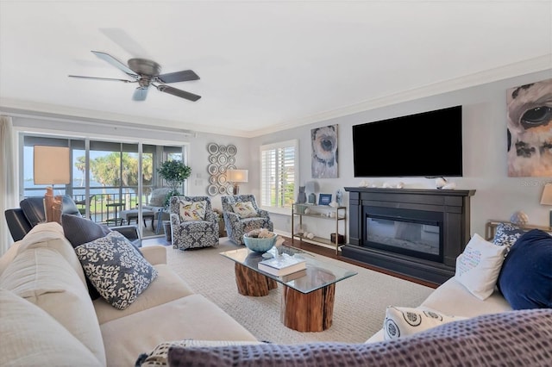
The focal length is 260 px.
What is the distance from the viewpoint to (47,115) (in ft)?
13.7

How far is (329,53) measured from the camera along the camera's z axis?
8.20ft

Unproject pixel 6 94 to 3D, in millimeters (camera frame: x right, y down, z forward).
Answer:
(-3784, -1253, 3637)

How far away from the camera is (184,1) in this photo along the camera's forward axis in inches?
69.4

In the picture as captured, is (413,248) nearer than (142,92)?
No

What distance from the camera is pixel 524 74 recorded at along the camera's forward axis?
2711mm

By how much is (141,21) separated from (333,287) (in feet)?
8.46

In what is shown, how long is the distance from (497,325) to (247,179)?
600 cm

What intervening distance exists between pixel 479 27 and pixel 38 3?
3274 millimetres

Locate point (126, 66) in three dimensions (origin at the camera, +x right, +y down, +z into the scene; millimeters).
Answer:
(-1328, -1037, 2299)

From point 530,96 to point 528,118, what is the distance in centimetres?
23

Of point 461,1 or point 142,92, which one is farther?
point 142,92

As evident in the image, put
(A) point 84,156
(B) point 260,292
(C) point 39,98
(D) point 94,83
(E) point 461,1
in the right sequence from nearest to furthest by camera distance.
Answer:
1. (E) point 461,1
2. (B) point 260,292
3. (D) point 94,83
4. (C) point 39,98
5. (A) point 84,156

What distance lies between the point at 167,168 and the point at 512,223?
5.36 m

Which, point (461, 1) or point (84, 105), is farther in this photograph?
point (84, 105)

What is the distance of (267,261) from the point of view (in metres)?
2.33

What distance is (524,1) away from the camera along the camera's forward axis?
5.88ft

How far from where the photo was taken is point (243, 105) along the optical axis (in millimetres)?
4215

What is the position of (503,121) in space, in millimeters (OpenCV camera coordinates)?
(2500, -688, 2850)

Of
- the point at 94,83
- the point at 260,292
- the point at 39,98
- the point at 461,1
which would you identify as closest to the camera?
the point at 461,1

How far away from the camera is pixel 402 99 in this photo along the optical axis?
366cm

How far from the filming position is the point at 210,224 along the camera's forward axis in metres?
4.59

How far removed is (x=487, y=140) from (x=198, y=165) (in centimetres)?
501
